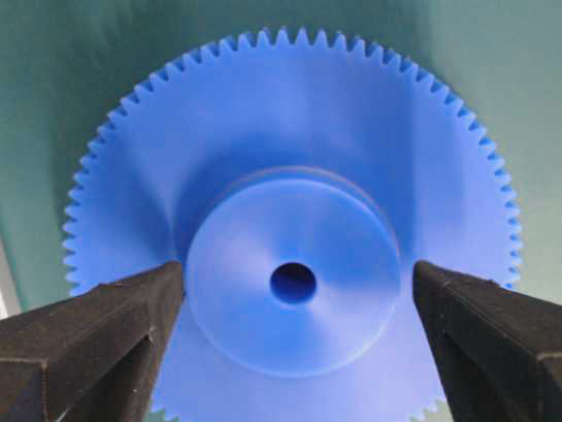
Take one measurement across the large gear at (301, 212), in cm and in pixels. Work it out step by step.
Actual span ≈ 13.5 cm
Endpoints: (174, 416), (398, 57)
Span in pixels = √((398 - 174)² + (416 - 57)²) = 423 px
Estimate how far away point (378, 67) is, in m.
0.184
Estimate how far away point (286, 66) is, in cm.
18.3
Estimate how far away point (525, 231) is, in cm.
21.1
